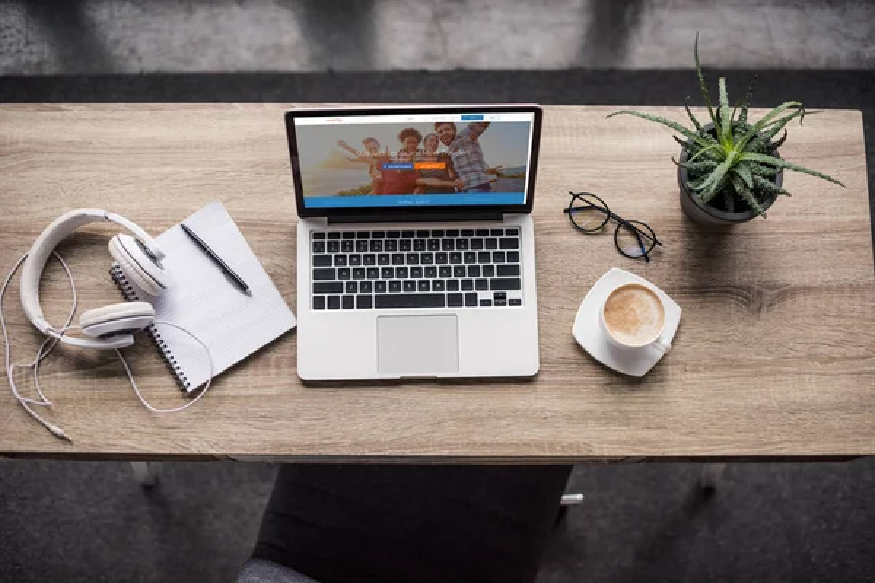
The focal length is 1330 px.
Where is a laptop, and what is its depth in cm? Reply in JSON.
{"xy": [414, 242], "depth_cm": 174.5}
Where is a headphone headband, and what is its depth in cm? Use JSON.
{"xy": [47, 251], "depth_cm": 174.0}
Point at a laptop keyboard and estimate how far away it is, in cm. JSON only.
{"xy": [416, 268], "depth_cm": 173.9}
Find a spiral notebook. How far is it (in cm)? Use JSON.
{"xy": [210, 299], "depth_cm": 174.1}
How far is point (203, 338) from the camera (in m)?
1.722
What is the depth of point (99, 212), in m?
1.730
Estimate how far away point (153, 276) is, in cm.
168.8
